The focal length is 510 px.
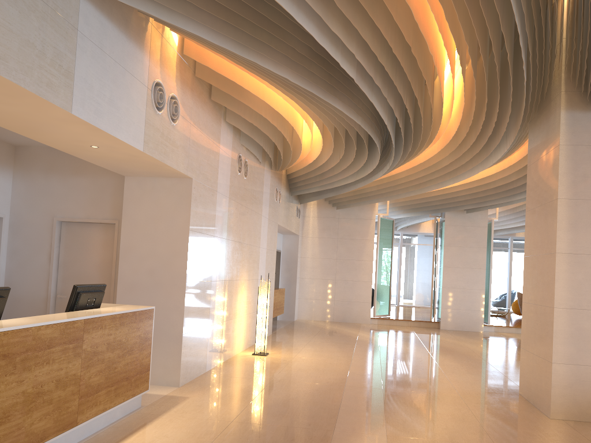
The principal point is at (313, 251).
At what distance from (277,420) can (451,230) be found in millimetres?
11430

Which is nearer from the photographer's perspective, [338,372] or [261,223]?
[338,372]

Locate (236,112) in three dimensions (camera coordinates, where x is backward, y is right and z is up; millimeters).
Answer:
(-7431, -1108, 2009)

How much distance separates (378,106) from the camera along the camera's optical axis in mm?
6201

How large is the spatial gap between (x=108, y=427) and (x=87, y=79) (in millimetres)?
3020

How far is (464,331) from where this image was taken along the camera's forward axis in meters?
14.9

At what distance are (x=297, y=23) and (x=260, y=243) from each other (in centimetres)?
586

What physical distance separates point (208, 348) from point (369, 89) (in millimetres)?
4187

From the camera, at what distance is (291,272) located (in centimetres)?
1557

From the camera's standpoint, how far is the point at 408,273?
23036 mm

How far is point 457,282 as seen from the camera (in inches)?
602

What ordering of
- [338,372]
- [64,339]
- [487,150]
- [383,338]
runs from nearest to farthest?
[64,339]
[338,372]
[487,150]
[383,338]

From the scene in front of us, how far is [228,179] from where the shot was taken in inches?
313

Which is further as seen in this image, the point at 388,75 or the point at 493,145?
the point at 493,145

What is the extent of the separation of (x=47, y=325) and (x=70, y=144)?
2003mm

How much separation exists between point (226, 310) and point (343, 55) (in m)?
4.63

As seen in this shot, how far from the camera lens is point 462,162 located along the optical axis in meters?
9.59

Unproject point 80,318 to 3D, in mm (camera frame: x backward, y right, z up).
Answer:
(-4091, -1860, -541)

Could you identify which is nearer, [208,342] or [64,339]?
[64,339]

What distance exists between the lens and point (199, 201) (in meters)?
6.72

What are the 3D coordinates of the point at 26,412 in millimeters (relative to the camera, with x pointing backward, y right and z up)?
(-3495, -1959, -1105)

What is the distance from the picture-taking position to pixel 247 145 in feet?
29.0

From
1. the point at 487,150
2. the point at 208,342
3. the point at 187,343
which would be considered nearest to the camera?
the point at 187,343
